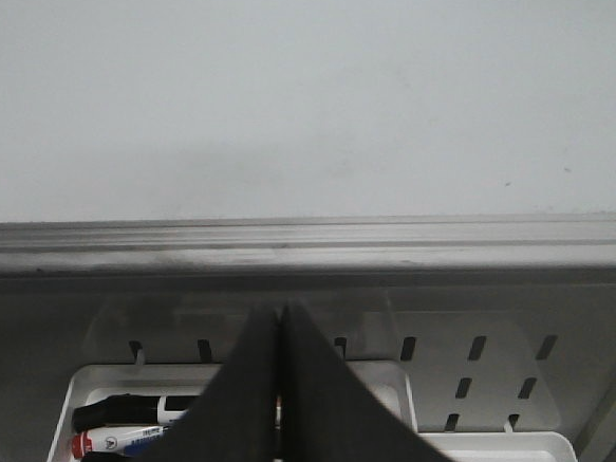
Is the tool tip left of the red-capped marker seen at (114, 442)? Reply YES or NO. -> NO.
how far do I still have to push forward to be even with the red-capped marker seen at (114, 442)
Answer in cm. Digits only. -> 12.6
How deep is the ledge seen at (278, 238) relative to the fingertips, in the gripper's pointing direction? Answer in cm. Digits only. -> 7.6
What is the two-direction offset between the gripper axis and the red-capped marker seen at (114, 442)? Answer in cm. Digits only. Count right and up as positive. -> (-9.2, -15.5)
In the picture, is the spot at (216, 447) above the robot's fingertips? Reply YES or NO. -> NO.
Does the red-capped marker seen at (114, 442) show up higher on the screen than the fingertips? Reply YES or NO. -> NO.
